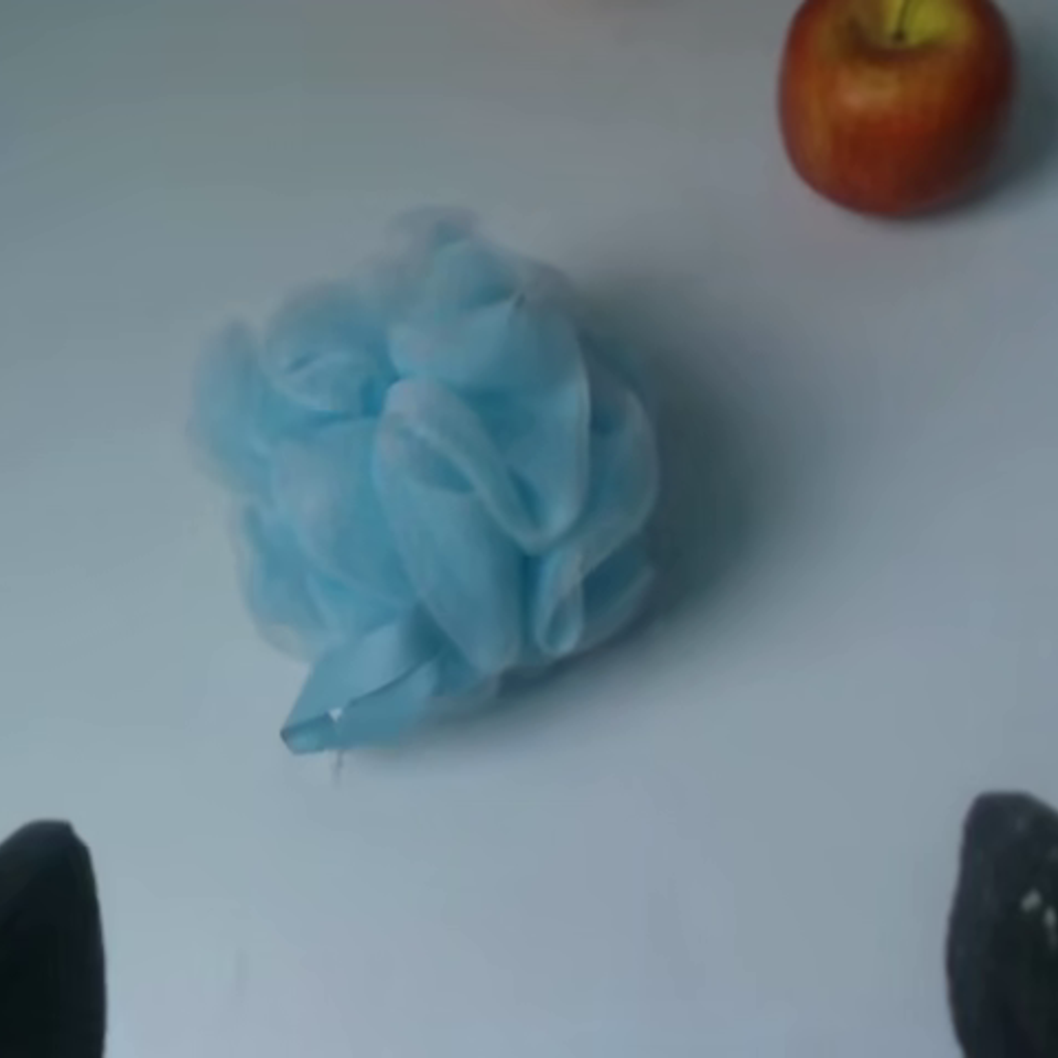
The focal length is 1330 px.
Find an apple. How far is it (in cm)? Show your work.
Position in the image: (895, 87)
Edges: (779, 108), (1008, 108)
Size in the image = 1008 - 779 = 229 px
Actual size ≈ 7.5 cm
Distance = focal length · actual size / size in the image = 1330 · 7.5 / 229 = 43.6 cm
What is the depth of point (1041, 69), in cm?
52.6
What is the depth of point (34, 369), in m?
0.488
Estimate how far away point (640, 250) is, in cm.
49.8
